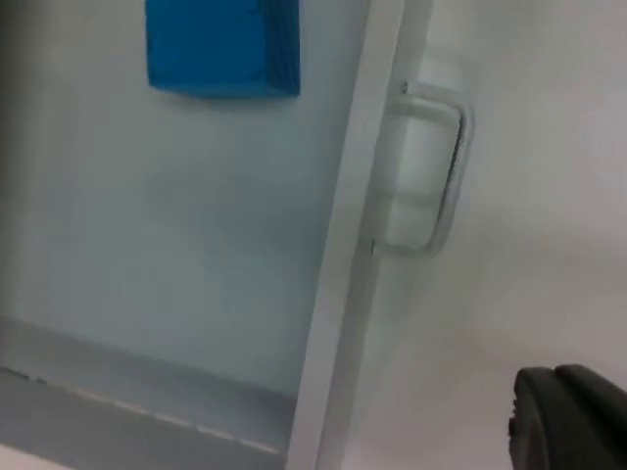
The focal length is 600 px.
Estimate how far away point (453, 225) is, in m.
0.268
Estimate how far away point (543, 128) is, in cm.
25.0
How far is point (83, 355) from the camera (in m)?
0.350
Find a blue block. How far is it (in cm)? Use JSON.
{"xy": [223, 47], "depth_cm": 24.2}
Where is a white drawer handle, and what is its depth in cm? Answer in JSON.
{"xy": [456, 174], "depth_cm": 26.3}
